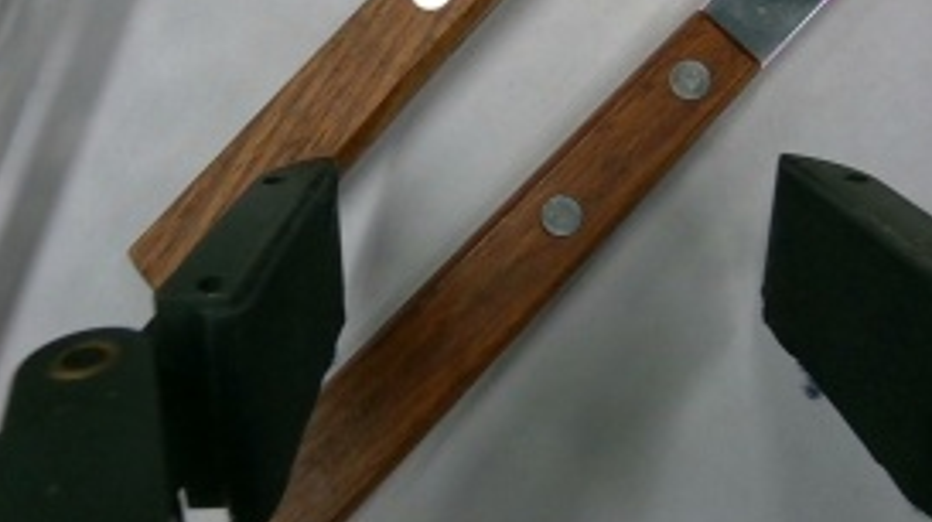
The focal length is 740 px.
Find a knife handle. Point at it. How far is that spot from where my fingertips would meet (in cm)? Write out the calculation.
Where the fingertips would meet: at (557, 202), depth ≈ 11.4 cm
Knife handle: at (407, 377), depth ≈ 10.7 cm
Forward = object depth − fingertip depth = 10.7 − 11.4 = -0.7 cm
Right of the fingertips ≈ -2.2 cm
Down from the fingertips ≈ 2.5 cm
Straight-line distance = √(forward² + right² + down²) = √((-0.7)² + (-2.2)² + 2.5²) = 3.4 cm
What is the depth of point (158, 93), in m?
0.12
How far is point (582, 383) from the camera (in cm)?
11.4
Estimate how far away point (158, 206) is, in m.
0.12
